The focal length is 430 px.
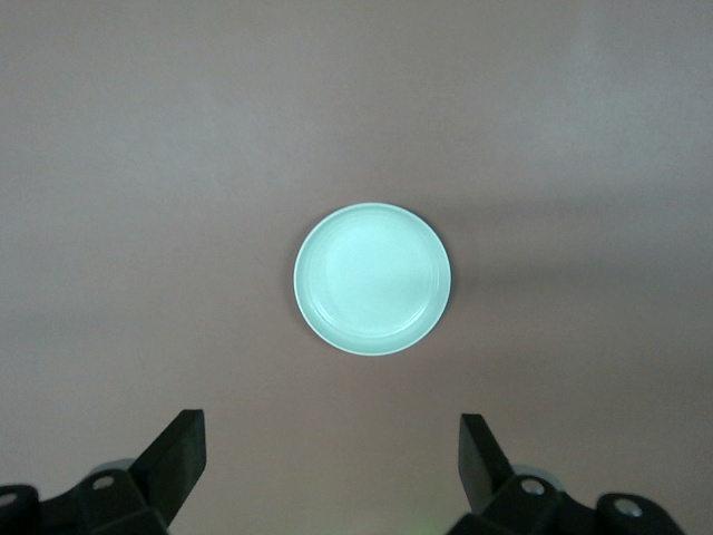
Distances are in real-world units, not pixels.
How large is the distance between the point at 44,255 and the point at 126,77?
255mm

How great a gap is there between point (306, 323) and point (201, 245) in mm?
172

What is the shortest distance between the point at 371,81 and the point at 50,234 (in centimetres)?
45.5

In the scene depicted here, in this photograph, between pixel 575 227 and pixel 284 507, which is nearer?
pixel 575 227

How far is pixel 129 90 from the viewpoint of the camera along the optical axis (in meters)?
0.520

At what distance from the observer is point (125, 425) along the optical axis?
0.614m

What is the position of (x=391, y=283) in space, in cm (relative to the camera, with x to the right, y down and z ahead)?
(4.1, 1.5, 56.6)

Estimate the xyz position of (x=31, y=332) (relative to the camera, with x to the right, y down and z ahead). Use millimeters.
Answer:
(-448, 82, 584)

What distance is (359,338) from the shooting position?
0.577 m

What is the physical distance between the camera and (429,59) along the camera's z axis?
20.27 inches

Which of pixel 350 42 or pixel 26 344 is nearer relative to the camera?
pixel 350 42

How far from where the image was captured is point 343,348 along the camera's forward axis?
1.874 ft

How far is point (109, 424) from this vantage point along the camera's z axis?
0.614m

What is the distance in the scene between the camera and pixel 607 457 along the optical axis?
0.632m

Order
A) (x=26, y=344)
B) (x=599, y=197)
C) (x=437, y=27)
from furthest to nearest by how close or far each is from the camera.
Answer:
(x=26, y=344) → (x=599, y=197) → (x=437, y=27)

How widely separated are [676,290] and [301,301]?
1.658 feet

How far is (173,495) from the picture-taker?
0.126m

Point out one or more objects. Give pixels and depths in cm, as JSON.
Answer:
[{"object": "green plate", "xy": [373, 280], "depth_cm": 56.5}]
